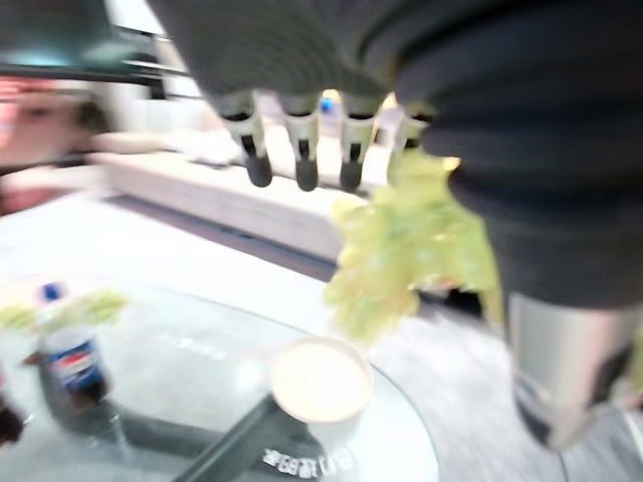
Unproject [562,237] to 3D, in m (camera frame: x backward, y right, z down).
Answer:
(-0.072, 0.053, -0.004)

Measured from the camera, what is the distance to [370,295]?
17.1cm

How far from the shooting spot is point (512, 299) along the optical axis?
0.098 metres

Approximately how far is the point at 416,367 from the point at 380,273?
1217 millimetres

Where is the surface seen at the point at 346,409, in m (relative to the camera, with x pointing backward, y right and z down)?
(-0.523, 0.028, 0.258)

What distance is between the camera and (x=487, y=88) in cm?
6.3

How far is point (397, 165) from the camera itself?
16.1cm

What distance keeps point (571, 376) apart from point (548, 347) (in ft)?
0.040

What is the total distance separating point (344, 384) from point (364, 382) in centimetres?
4.1

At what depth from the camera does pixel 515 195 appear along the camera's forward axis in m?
0.074

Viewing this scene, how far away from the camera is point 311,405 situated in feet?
1.713

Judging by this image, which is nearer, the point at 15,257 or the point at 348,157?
the point at 348,157

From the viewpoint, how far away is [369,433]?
51.6 cm

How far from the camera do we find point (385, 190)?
170mm

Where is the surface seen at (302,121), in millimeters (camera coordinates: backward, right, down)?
(-157, -13, -68)

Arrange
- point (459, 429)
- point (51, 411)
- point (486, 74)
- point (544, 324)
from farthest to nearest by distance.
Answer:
point (459, 429) > point (51, 411) > point (544, 324) > point (486, 74)

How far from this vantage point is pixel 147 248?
5.357 feet

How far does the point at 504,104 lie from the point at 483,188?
0.021 metres

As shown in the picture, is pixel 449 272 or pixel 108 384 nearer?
pixel 449 272

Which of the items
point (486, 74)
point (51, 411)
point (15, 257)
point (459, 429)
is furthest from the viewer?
point (15, 257)

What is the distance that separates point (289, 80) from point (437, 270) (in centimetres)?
11.9

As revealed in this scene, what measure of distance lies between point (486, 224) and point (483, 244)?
6.9cm
